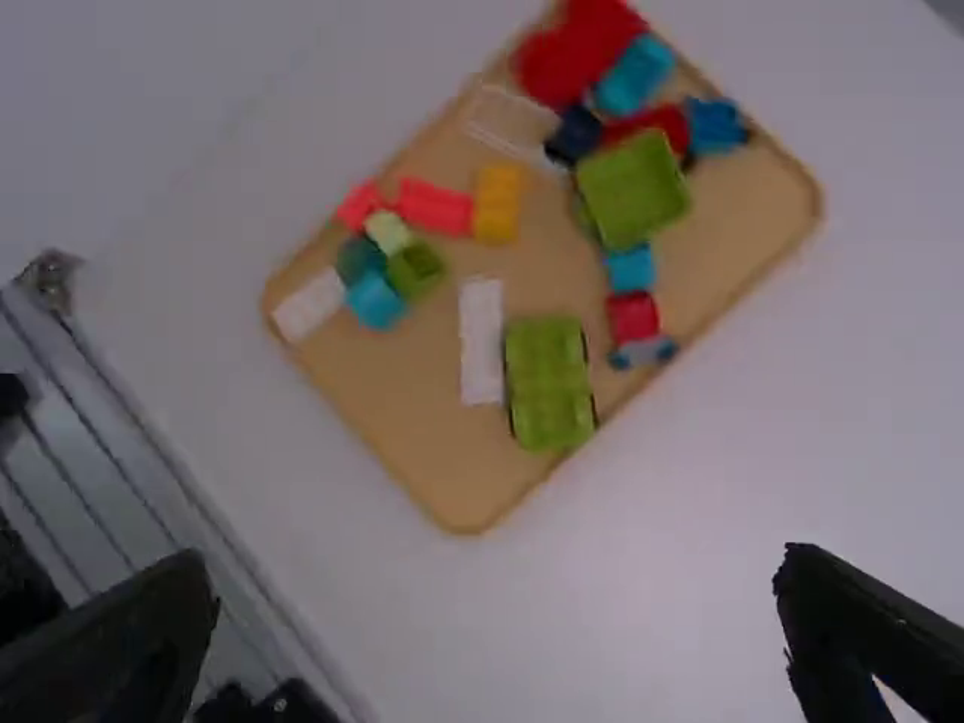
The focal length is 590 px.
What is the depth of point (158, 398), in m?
0.492
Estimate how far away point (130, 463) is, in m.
0.457
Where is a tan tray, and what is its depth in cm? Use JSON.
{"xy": [452, 506], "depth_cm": 45.3}
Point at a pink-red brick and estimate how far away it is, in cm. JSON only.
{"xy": [434, 207], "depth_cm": 45.6}
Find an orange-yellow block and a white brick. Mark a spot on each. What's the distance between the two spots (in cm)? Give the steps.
Orange-yellow block: pixel (497, 204), depth ~ 44.2 cm
White brick: pixel (482, 342), depth ~ 45.2 cm
Difference across the image ~ 10.4 cm
Depth difference = 45.2 - 44.2 = 1.0 cm
Straight-line distance = sqrt(difference across the image**2 + depth difference**2) = sqrt(10.4**2 + 1.0**2) = 10.4 cm
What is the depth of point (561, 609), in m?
0.441
